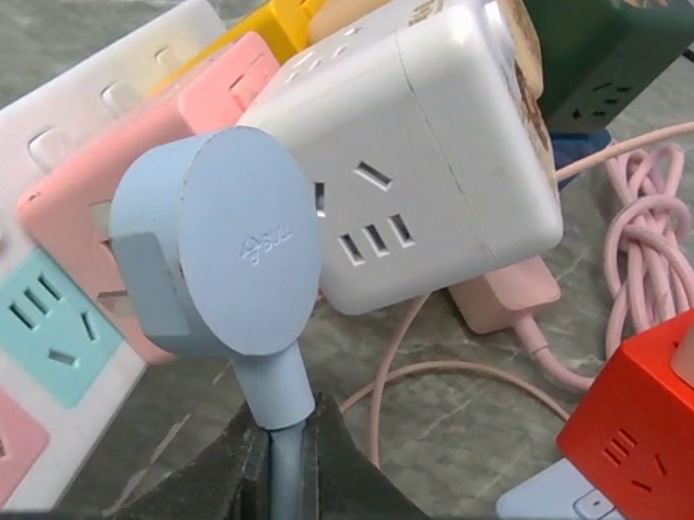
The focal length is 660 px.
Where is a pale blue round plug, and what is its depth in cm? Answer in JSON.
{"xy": [218, 248], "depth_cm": 10.0}
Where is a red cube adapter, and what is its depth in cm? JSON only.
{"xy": [681, 422], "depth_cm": 22.0}
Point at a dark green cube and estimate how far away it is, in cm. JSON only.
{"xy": [604, 14], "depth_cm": 22.3}
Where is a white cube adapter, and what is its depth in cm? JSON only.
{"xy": [424, 144], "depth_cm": 13.2}
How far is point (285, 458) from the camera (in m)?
0.10
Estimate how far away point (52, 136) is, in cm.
15.9
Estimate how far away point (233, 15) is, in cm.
38.3
